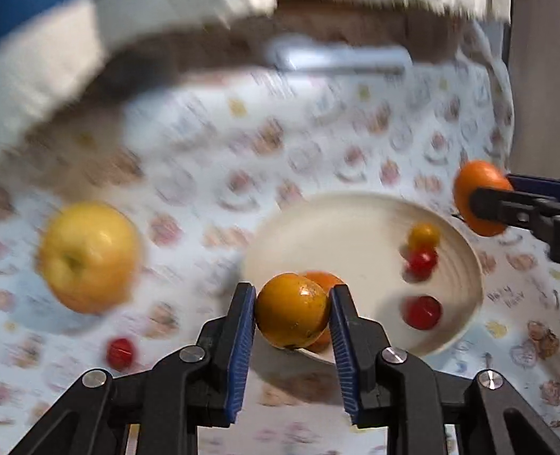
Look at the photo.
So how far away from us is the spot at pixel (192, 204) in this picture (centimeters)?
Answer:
30.6 centimeters.
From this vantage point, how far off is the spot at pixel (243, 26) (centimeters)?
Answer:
34.1 centimeters.
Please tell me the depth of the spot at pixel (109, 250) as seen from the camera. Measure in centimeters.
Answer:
22.6 centimeters.
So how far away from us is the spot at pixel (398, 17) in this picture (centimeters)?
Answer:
35.0 centimeters.
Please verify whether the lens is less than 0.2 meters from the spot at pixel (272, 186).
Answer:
Nope.
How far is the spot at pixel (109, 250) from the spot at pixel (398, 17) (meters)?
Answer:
0.434 meters.
